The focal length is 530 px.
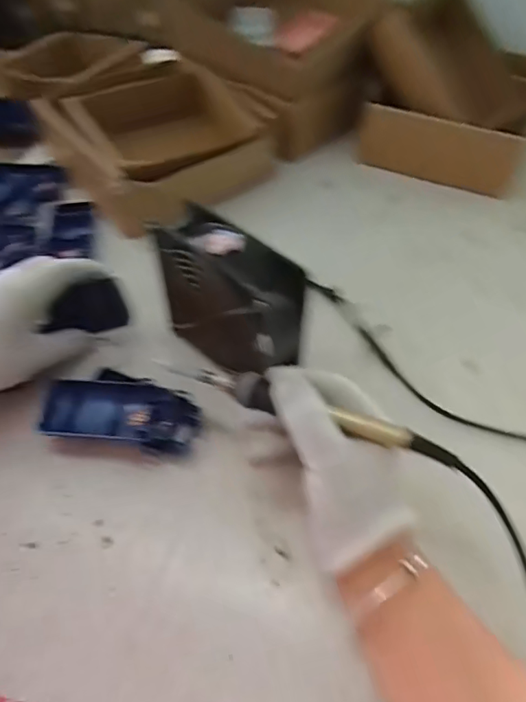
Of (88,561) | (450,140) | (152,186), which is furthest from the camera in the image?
(450,140)

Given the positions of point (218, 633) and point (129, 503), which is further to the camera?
point (129, 503)

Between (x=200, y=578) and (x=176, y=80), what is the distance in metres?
0.495

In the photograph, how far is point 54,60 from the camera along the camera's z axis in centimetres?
65.2

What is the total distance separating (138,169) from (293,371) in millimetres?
268

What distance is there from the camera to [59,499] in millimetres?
365

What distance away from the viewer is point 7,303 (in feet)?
1.351

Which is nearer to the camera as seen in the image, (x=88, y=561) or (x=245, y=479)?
(x=88, y=561)

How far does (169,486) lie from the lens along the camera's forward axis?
376 mm

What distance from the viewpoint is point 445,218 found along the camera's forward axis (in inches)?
21.98

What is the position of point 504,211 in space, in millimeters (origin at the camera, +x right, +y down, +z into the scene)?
(255, -147, 560)

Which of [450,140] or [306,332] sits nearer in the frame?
[306,332]

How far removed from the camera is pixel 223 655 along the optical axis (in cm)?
31.5

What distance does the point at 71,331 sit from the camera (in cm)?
42.1

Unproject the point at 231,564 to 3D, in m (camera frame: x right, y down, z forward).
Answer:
(-0.021, 0.139, 0.346)

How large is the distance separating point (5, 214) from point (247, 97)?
262 mm

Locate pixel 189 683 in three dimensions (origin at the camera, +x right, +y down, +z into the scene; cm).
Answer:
(-4.3, 19.5, 31.1)

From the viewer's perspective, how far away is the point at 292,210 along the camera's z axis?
1.881 feet

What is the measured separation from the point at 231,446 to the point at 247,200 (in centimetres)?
28.4

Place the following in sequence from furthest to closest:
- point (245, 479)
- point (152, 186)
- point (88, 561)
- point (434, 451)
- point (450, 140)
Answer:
point (450, 140) > point (152, 186) > point (245, 479) > point (88, 561) > point (434, 451)

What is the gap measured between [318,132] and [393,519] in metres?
0.482

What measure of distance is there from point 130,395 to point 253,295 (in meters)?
0.126

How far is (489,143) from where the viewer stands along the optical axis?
0.625 metres
